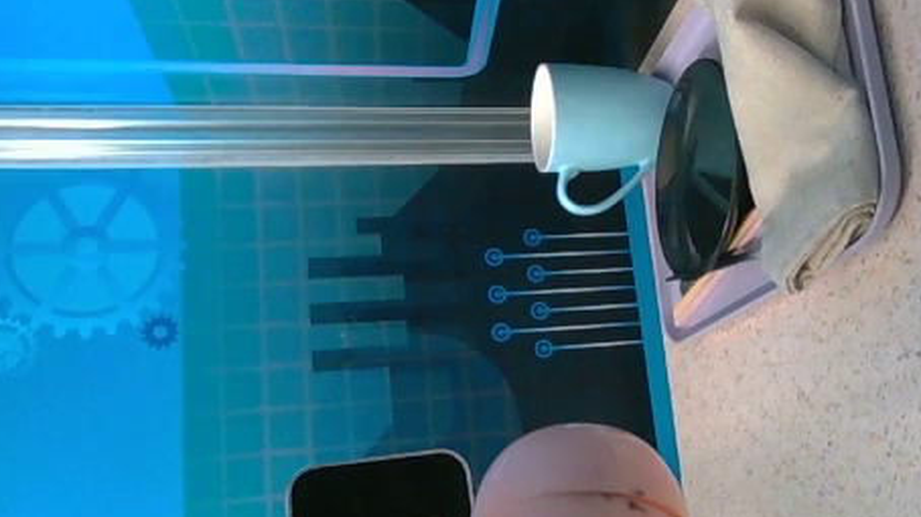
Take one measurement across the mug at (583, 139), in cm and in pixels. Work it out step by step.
Physical size ≈ 10.0 cm
Edges: (533, 134), (656, 148)
Size in pixels = sqrt((656 - 533)^2 + (148 - 134)^2) = 124 px
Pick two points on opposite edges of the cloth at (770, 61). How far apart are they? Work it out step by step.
Physical size ≈ 5.9 cm
Edges: (726, 75), (844, 38)
Size in pixels = sqrt((844 - 726)^2 + (75 - 38)^2) = 124 px
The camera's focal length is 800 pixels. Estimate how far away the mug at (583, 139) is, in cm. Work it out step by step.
Depth = focal length * physical size / size in pixels = 800 * 10.0 / 124 = 64.5 cm
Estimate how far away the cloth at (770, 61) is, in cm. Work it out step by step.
Depth = focal length * physical size / size in pixels = 800 * 5.9 / 124 = 38.1 cm
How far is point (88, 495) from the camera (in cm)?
64.0
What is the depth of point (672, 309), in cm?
64.1
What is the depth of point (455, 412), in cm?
72.0
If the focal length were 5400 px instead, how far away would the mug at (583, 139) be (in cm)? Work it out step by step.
Depth = focal length * physical size / size in pixels = 5400 * 10.0 / 124 = 435.5 cm
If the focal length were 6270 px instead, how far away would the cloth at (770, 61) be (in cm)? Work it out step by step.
Depth = focal length * physical size / size in pixels = 6270 * 5.9 / 124 = 298.3 cm
